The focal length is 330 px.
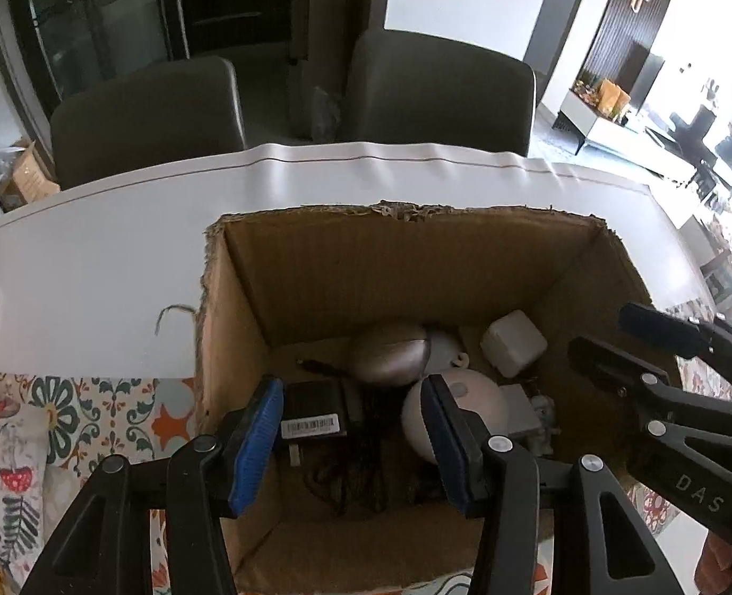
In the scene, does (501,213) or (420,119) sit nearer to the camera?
(501,213)

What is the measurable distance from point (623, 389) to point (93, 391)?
1.225ft

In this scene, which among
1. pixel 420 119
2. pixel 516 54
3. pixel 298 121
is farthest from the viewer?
pixel 298 121

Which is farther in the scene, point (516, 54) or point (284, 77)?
point (284, 77)

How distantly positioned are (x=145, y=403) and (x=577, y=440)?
1.162 ft

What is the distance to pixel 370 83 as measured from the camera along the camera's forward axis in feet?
1.582

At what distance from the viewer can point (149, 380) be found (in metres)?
0.230

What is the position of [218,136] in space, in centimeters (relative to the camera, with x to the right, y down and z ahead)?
(-20.4, -22.8, 38.4)

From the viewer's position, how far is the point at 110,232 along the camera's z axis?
11.76 inches

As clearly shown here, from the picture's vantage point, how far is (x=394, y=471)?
8.27 inches

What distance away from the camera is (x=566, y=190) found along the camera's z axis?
42.4 centimetres

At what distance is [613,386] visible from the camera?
0.098 m

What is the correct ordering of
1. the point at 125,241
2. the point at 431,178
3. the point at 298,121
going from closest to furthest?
the point at 125,241, the point at 431,178, the point at 298,121

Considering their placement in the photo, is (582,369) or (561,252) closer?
(582,369)

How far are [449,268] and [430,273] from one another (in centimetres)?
1.2

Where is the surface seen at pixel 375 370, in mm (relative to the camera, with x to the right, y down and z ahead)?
(7, 49, 214)

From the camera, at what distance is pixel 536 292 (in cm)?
23.1

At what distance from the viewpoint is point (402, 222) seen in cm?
14.4

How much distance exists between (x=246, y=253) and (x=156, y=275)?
204 millimetres

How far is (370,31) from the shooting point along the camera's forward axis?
430 mm

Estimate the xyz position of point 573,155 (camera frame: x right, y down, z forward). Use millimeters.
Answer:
(1550, -1053, 1904)

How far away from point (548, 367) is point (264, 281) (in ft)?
0.753

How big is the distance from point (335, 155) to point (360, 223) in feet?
0.949
